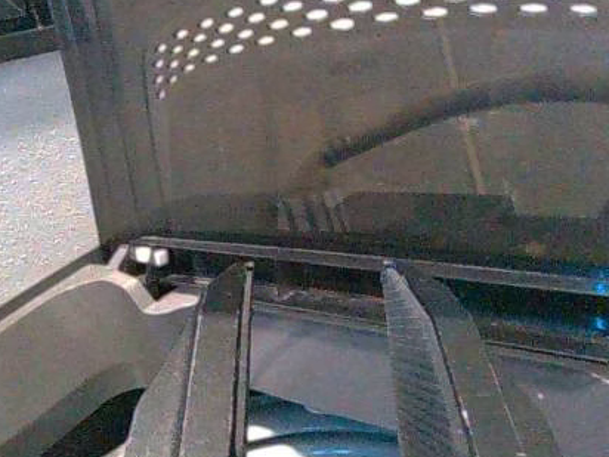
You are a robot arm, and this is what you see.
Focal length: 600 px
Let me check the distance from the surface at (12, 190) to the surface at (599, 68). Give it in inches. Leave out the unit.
20.1

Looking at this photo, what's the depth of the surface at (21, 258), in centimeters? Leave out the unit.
57.4

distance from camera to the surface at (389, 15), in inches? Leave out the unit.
10.4

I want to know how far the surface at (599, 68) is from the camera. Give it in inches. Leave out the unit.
9.1

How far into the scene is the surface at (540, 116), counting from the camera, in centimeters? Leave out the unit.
24.9

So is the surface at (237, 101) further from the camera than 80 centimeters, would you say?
No.

